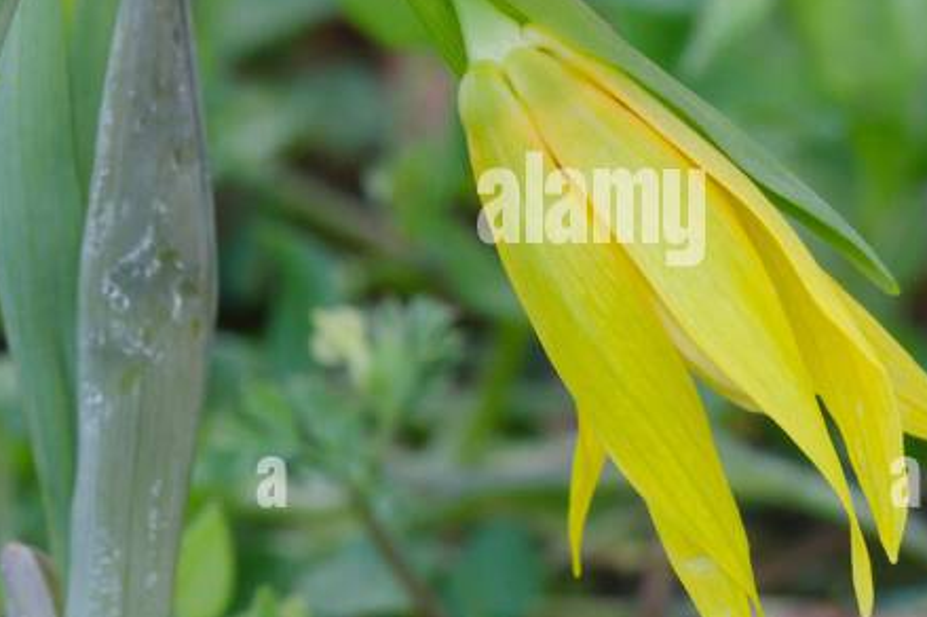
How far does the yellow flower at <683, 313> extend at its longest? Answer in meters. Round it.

0.04 m

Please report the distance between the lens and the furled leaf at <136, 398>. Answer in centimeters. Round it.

27 cm

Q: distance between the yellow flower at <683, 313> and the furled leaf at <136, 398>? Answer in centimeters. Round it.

5 cm

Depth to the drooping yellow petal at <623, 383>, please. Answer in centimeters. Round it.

24 cm

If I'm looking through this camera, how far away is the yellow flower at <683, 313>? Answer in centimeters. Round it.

24 cm

